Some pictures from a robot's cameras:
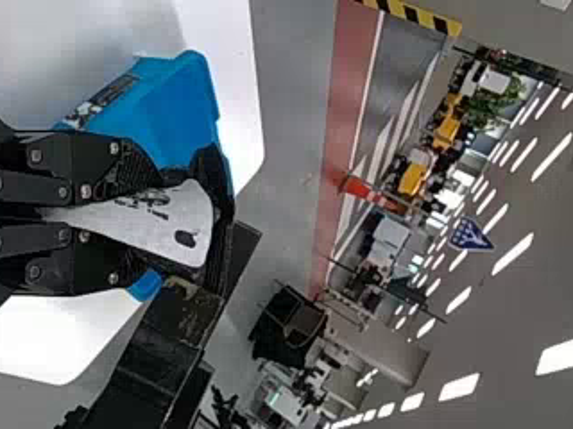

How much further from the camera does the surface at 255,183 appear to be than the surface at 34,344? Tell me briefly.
Looks like 2.33 meters.

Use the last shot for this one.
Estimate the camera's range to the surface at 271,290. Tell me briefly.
4.93 meters or so.

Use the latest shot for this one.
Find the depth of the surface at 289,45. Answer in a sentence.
I'd say 2.31 meters.

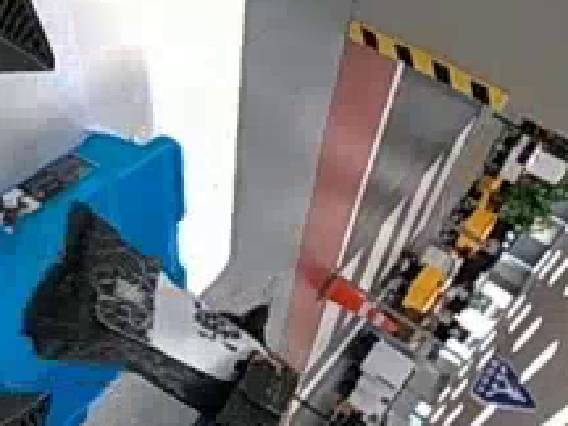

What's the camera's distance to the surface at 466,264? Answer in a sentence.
The camera is 10.52 meters from the surface at 466,264.

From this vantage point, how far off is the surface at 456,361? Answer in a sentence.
Its depth is about 9.45 meters.

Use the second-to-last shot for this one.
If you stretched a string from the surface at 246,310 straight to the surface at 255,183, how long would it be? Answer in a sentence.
I get 1.99 meters.

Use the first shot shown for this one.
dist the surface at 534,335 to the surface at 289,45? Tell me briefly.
Roughly 3.71 meters.

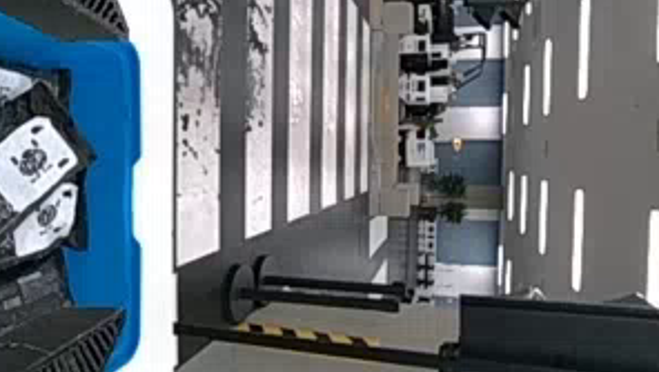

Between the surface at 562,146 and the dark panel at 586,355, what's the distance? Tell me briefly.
Straight line: 6.13 meters.

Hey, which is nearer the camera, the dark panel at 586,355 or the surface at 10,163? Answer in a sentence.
Pretty sure it's the surface at 10,163.

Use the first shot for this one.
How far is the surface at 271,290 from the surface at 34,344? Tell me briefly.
Roughly 4.46 meters in a straight line.

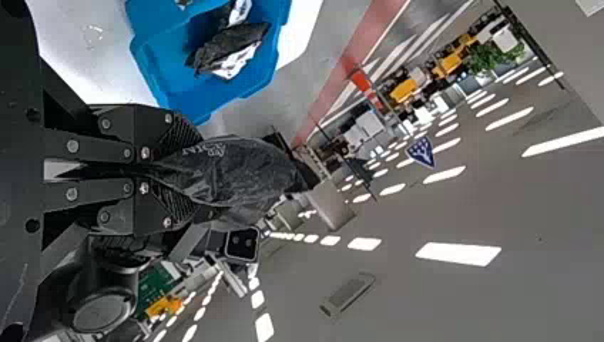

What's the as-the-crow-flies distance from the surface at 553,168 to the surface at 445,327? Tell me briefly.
Straight line: 2.55 meters.

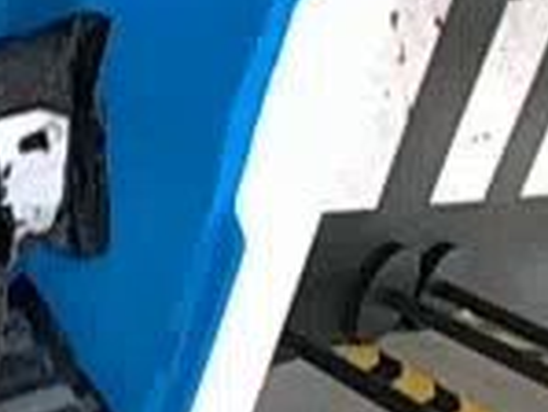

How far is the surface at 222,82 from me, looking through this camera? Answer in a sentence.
It's 0.26 meters away.

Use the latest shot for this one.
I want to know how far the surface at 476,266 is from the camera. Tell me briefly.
Estimated at 3.12 meters.

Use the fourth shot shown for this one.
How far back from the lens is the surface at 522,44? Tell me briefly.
Approximately 8.80 meters.

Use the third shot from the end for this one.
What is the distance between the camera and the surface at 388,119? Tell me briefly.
Roughly 7.75 meters from the viewpoint.

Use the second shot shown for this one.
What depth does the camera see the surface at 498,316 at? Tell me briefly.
Around 9.89 meters.

